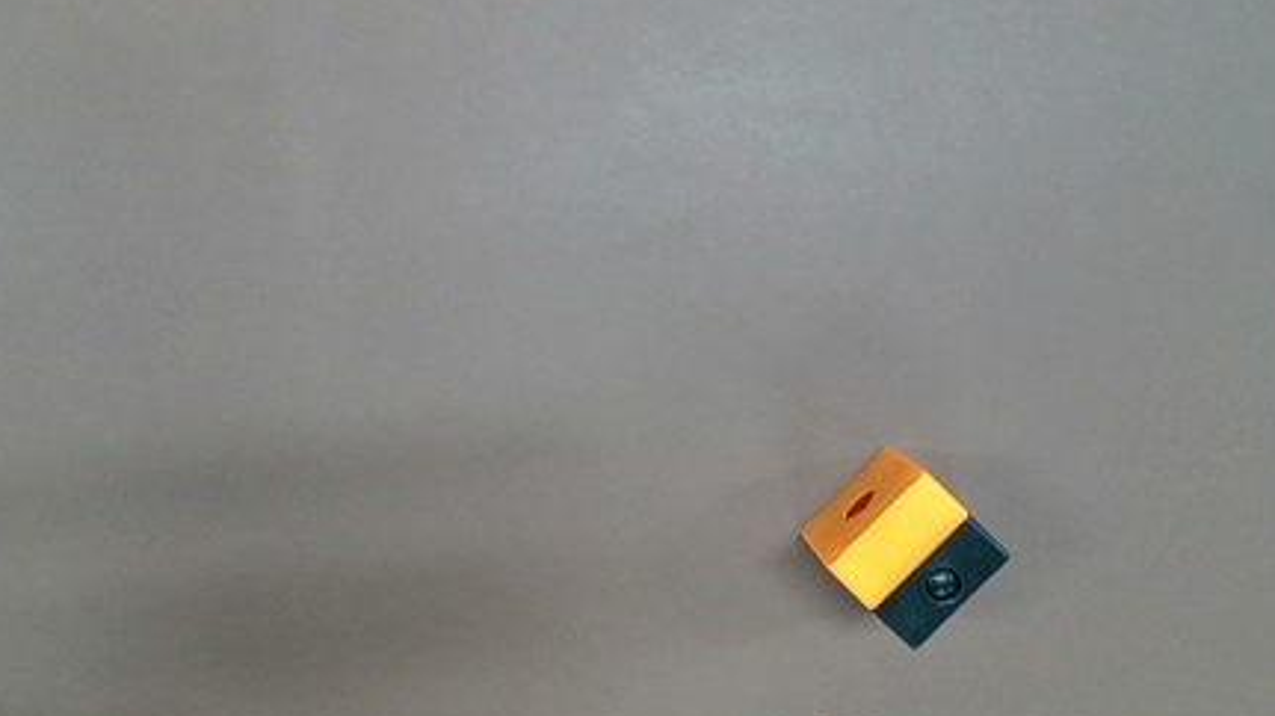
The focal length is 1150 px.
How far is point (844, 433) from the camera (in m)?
0.658
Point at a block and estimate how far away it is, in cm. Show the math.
Location: (897, 539)
Opposite edges: (846, 488), (963, 605)
Size in pixels = sqrt((963 - 846)^2 + (605 - 488)^2) = 165 px
Real size: about 8.8 cm
Distance from the camera = focal length * real size / size in pixels = 1150 * 8.8 / 165 = 61.3 cm
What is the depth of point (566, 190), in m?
0.647
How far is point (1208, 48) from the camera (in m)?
0.636
